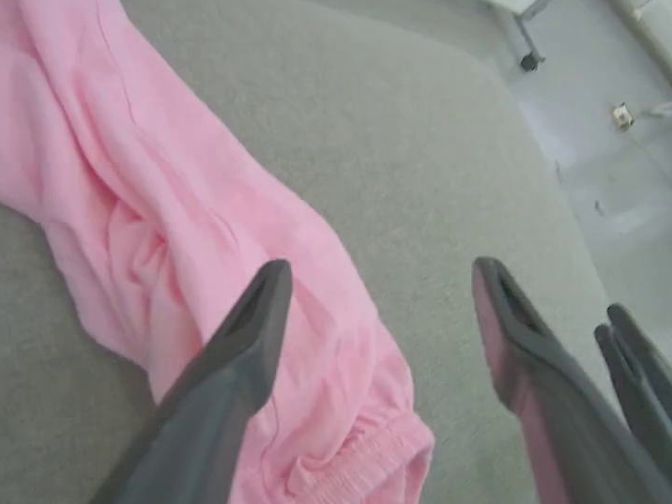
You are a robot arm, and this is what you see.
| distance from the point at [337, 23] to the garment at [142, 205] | 0.271 m |
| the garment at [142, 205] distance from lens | 0.193 m |
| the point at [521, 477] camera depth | 0.309 m |
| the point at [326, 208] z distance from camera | 0.284 m |
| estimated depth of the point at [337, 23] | 0.386 m |
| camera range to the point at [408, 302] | 0.299 m |
